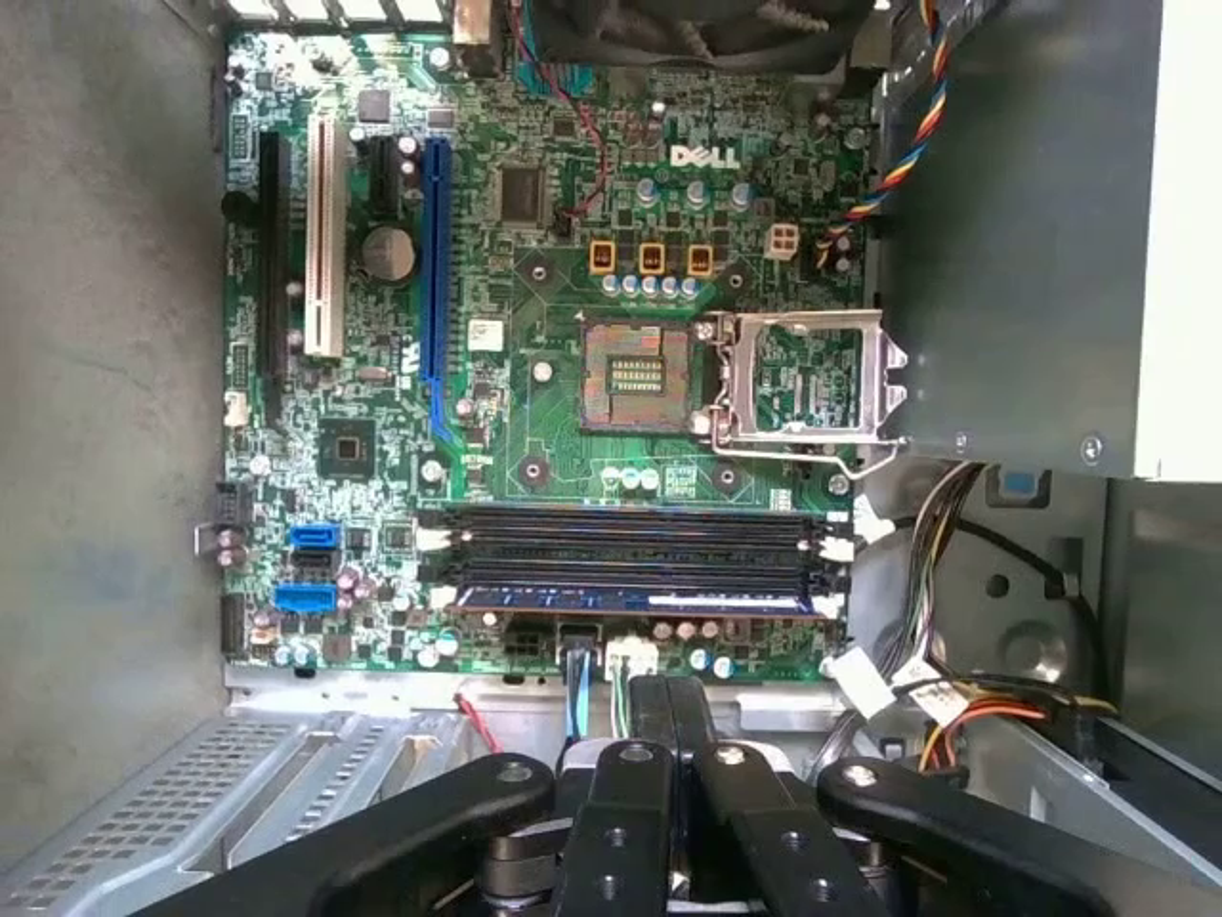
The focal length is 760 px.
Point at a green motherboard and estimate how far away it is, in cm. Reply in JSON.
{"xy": [503, 377], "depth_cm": 29.1}
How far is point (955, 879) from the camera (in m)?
0.09
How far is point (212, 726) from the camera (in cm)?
28.4
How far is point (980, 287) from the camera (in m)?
0.22
